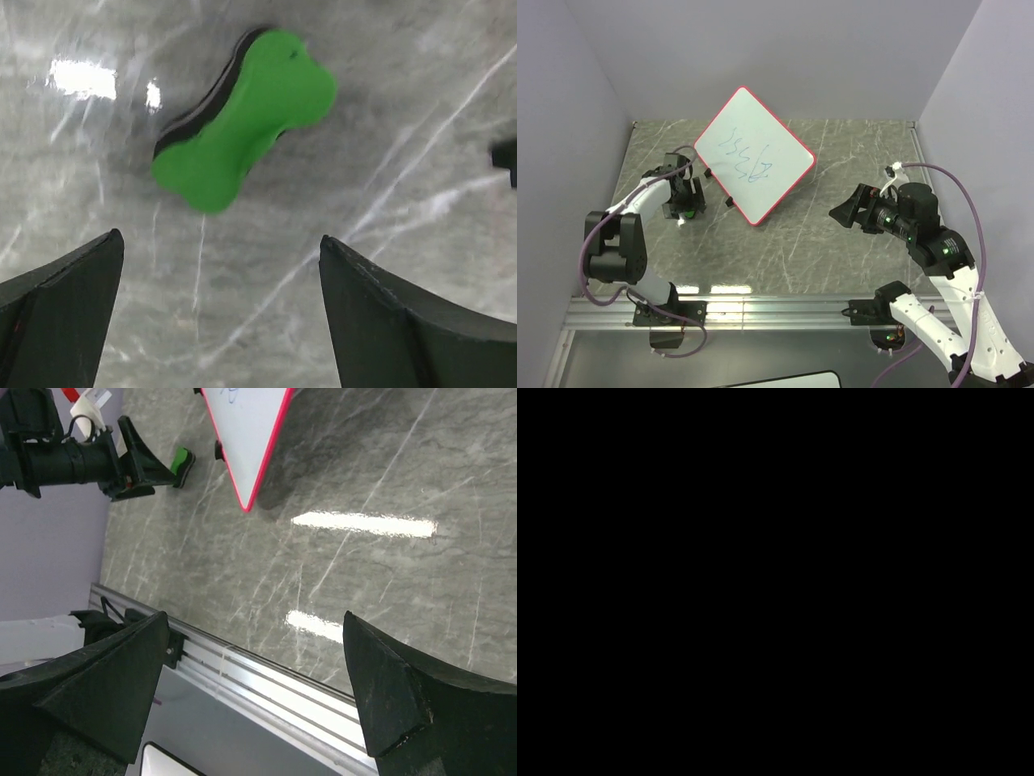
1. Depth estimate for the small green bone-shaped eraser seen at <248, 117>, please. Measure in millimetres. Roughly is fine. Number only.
141
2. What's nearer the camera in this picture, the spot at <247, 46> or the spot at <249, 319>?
spot at <247, 46>
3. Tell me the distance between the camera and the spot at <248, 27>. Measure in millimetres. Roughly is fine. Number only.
145
